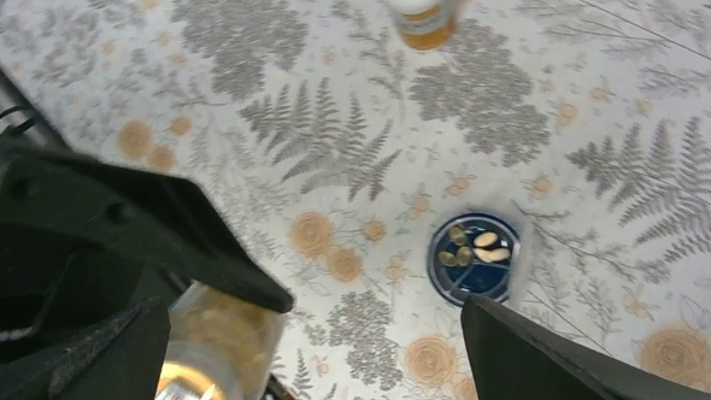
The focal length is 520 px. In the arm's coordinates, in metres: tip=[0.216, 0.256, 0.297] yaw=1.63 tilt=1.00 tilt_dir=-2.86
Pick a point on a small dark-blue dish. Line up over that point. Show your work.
Small dark-blue dish: pixel (471, 259)
Where the gripper would land: (434, 291)
Offset right in the picture: about 0.030 m
Offset up in the picture: about 0.025 m
Picture right, in the arm's axes = (cos(yaw), sin(yaw)) = (cos(1.63), sin(1.63)) = (-0.059, 0.998)
Picture up, in the arm's axes = (-sin(yaw), cos(yaw)) = (-0.998, -0.059)
Move = offset right * picture right + offset up * picture up = 0.030 * (-0.059, 0.998) + 0.025 * (-0.998, -0.059) = (-0.027, 0.028) m
New position = tip + move = (0.216, 0.256) + (-0.027, 0.028) = (0.189, 0.284) m
Length of the move = sqrt((-0.027)^2 + 0.028^2) = 0.039 m
Lined up to begin with (within 0.02 m)? 0.039 >= 0.02, so no
